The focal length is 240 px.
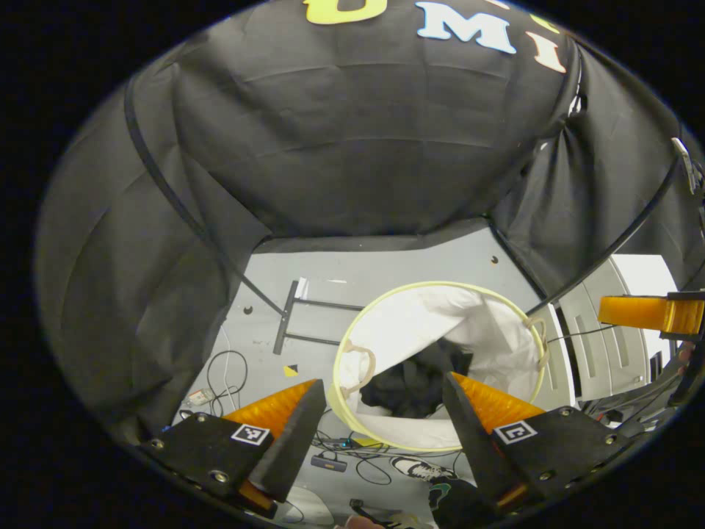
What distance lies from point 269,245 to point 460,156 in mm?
1012

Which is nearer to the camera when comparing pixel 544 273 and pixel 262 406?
pixel 262 406

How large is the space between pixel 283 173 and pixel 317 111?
0.973ft

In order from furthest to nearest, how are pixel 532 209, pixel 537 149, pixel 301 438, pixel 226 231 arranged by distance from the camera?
pixel 226 231 → pixel 532 209 → pixel 537 149 → pixel 301 438

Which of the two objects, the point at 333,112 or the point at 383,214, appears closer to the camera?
the point at 333,112

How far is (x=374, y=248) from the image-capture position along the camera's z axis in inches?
42.81

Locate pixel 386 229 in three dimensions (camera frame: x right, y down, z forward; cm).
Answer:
(15.6, -18.4, 106.6)

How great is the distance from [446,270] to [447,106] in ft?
2.44

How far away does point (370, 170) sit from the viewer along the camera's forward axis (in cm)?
76.7

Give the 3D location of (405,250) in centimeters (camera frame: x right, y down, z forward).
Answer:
(24.4, -7.2, 105.5)

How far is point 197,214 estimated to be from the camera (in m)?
0.76

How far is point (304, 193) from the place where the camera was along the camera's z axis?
86.6 cm

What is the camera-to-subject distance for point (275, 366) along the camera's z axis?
833 millimetres

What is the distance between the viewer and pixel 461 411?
9.5cm

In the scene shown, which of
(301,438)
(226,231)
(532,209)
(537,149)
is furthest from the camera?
(226,231)

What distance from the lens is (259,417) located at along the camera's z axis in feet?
0.30

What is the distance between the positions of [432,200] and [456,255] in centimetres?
31.2

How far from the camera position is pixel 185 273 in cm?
77.7

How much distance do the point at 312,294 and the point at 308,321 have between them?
0.450 ft

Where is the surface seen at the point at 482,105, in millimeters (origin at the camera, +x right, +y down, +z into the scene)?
(368, -554, 464)

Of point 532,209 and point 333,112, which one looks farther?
point 532,209

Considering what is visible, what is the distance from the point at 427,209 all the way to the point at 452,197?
0.12 metres

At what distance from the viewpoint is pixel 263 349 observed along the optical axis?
2.901ft
